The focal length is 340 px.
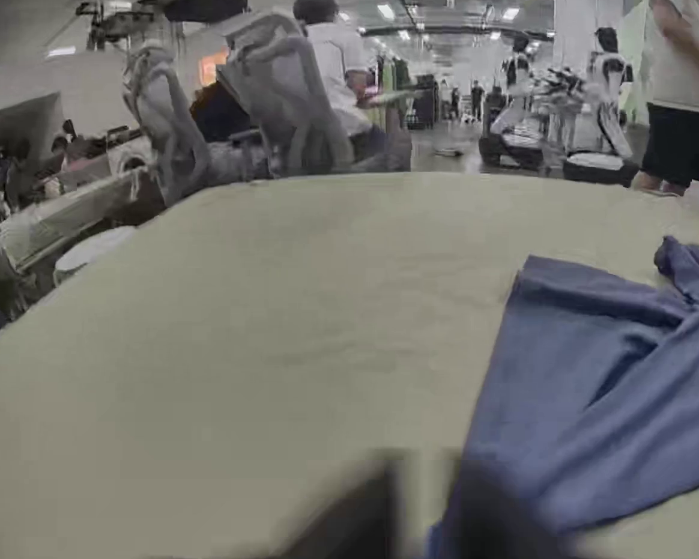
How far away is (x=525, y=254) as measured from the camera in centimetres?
44.5

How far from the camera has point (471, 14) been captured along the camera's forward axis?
18.313ft

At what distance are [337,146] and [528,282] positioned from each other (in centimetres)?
104.7

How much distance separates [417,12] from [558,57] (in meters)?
3.42

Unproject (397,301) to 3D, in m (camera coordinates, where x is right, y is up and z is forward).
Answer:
(0.053, -0.024, 0.374)

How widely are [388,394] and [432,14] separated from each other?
8.24 metres

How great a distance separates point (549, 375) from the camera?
0.24m

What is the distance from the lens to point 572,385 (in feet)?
0.72

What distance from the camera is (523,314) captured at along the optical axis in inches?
12.17

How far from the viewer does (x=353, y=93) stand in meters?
1.28

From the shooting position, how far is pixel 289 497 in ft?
0.62

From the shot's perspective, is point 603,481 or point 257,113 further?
point 257,113

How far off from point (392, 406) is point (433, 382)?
0.133ft

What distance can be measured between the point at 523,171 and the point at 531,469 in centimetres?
375.5

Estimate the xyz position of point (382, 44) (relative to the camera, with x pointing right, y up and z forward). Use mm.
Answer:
(451, 5211, 6471)

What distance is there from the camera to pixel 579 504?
0.14 meters

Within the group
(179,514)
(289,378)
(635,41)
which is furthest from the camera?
(635,41)

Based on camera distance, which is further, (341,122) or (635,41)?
(635,41)

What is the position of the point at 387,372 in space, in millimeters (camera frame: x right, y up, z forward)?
(30, -78, 280)

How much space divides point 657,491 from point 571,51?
635.4 centimetres

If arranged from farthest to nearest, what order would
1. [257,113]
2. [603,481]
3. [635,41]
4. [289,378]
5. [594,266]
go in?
[635,41], [257,113], [594,266], [289,378], [603,481]

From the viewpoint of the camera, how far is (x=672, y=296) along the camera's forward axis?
0.28m

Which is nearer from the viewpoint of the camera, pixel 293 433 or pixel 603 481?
pixel 603 481
